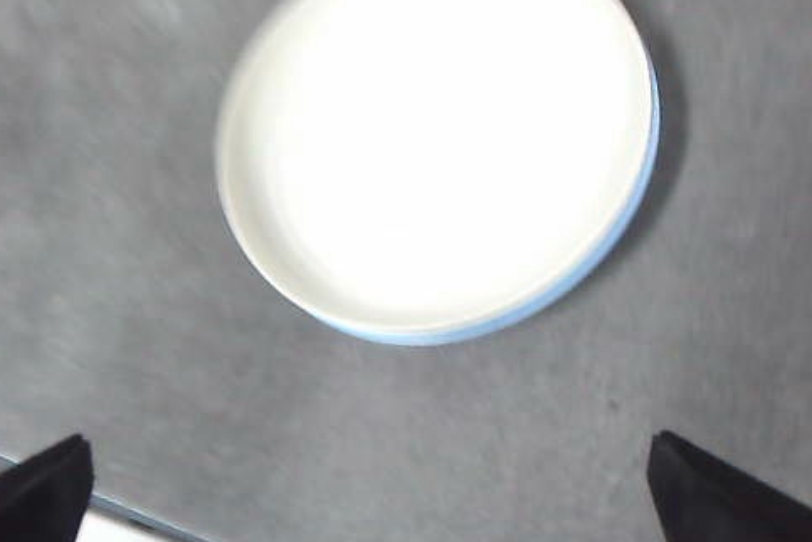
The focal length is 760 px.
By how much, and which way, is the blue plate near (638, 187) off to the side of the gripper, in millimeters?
109 mm right

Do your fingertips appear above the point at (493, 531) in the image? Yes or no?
Yes

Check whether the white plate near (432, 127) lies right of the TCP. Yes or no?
Yes

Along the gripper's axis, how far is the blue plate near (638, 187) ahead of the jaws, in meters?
0.198 m

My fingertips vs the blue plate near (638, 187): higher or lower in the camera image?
Lower

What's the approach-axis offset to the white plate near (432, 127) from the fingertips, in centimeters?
27.3 cm

